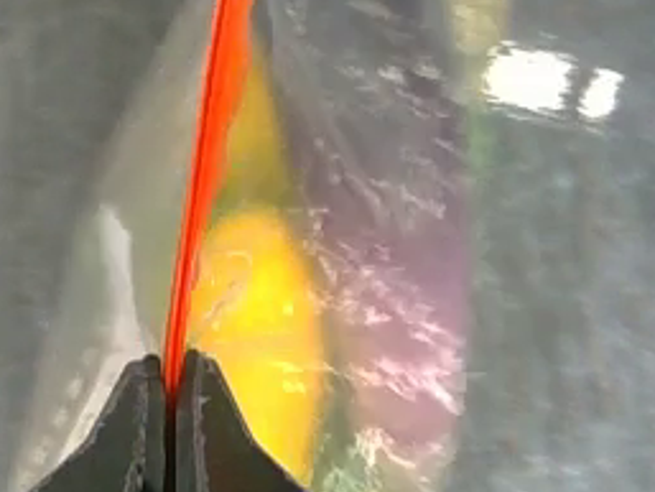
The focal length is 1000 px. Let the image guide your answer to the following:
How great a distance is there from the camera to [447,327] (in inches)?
14.92

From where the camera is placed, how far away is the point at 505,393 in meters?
0.380

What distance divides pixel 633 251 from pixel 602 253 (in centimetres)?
1.1

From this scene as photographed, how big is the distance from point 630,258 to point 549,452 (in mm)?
76

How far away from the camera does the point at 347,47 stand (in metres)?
0.370

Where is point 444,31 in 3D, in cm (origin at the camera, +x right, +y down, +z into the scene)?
(4.2, -7.8, 37.7)

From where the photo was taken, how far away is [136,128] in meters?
0.383

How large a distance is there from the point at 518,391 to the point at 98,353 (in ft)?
0.523

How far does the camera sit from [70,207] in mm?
385

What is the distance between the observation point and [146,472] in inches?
3.86

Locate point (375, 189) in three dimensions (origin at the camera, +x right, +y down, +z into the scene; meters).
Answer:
(0.017, -0.020, 0.373)

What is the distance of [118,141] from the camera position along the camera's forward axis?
1.260 feet

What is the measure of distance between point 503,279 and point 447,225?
0.028m

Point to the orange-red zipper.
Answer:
(235, 21)

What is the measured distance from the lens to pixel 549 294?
379mm
